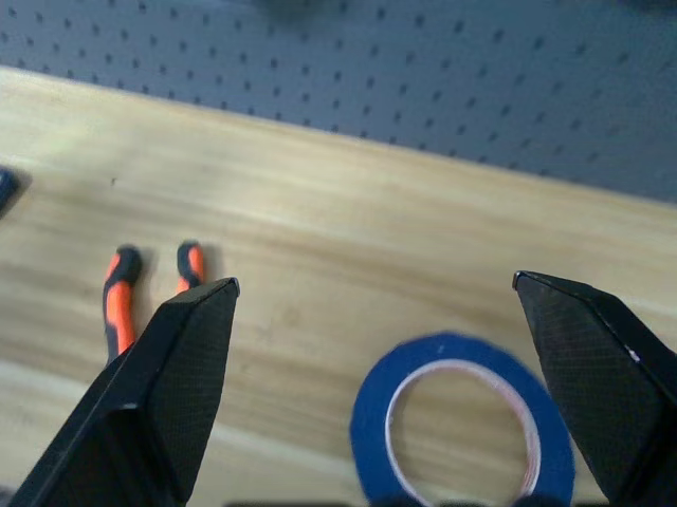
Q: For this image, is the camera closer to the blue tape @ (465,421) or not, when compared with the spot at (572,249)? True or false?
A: true
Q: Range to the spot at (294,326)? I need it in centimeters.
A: 25
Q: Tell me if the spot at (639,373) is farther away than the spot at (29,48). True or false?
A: false
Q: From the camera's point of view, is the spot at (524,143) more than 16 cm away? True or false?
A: true
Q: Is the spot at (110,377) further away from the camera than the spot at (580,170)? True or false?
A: false
